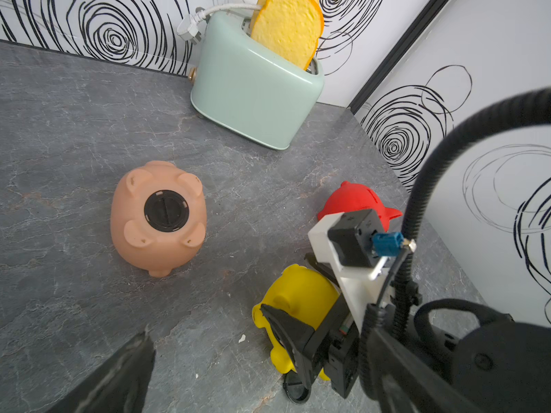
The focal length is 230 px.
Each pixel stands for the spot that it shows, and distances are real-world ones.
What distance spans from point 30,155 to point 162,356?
29.6cm

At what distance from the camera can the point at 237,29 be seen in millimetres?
367

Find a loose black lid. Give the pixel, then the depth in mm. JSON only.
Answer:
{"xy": [295, 389], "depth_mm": 291}

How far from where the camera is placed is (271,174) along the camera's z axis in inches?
19.02

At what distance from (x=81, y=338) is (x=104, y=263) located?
0.244 ft

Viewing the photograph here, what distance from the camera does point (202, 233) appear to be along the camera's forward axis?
9.44 inches

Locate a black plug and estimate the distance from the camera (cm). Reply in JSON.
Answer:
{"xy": [166, 210], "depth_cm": 23.4}

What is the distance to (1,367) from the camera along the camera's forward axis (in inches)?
7.27

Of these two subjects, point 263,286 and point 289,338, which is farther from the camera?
point 263,286

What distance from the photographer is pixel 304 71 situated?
1.335 ft

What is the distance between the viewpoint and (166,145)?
1.292ft

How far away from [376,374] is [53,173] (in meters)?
0.396

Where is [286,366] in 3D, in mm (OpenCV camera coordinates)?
(11, 169, 260)

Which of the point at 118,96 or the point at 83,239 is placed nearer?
the point at 83,239

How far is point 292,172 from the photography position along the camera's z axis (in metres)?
0.519

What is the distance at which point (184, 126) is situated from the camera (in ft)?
1.433

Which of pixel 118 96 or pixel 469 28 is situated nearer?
pixel 118 96

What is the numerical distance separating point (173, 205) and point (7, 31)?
1.539 ft

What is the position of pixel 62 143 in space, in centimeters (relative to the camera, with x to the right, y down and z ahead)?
(-30.4, -8.5, 30.9)
